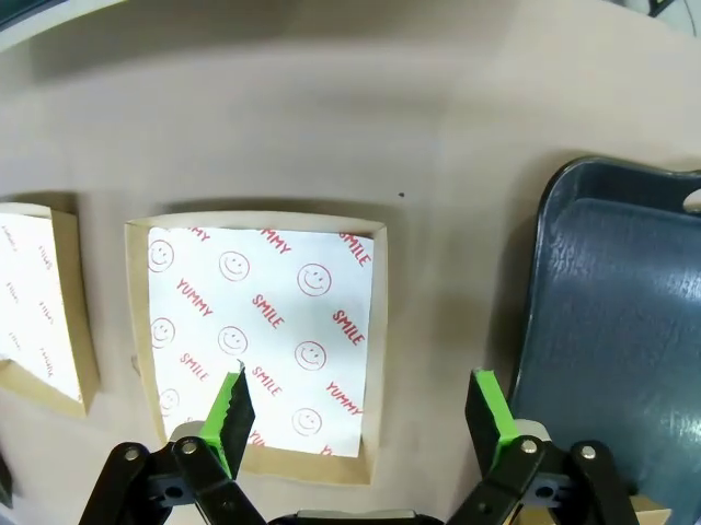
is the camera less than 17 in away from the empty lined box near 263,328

Yes.

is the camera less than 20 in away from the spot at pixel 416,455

Yes.

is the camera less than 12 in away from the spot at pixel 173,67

Yes.

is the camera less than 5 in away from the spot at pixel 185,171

No.

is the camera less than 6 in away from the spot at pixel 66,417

No.

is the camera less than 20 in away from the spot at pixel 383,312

Yes.

